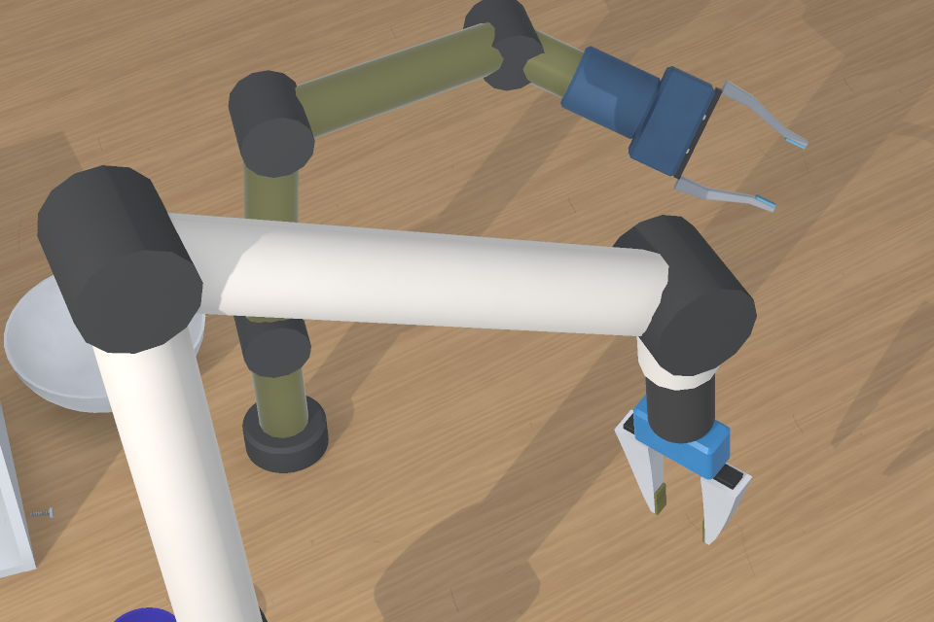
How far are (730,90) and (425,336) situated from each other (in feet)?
1.350

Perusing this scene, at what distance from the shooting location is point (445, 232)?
202.8cm

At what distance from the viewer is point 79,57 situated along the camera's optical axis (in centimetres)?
227.4

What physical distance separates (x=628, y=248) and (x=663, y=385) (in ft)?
0.374

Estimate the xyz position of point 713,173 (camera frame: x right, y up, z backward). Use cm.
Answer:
(27.2, 15.2, -208.7)

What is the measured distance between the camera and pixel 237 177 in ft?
6.903

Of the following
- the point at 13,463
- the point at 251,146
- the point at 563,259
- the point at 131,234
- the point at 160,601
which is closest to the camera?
the point at 131,234

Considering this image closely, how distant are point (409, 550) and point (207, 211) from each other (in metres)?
0.529

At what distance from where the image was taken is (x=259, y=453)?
5.814 feet

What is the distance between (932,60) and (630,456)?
0.957 meters

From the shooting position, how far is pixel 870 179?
207.3 cm

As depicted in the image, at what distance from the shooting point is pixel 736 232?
2015mm

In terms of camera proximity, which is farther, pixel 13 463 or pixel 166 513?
pixel 13 463

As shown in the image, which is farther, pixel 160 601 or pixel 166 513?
pixel 160 601

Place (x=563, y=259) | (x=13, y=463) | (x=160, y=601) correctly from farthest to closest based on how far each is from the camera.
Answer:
(x=13, y=463)
(x=160, y=601)
(x=563, y=259)

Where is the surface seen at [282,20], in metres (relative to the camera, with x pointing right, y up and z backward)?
(-0.226, 0.355, -2.318)

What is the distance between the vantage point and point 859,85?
2.195m

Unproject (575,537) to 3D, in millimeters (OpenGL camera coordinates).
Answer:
(99, -206, -1721)

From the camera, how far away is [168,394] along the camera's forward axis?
3.740ft

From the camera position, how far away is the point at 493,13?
1.715 metres

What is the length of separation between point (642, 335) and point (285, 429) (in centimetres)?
58.7

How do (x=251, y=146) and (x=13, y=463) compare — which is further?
(x=13, y=463)

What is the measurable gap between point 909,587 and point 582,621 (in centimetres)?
29.1
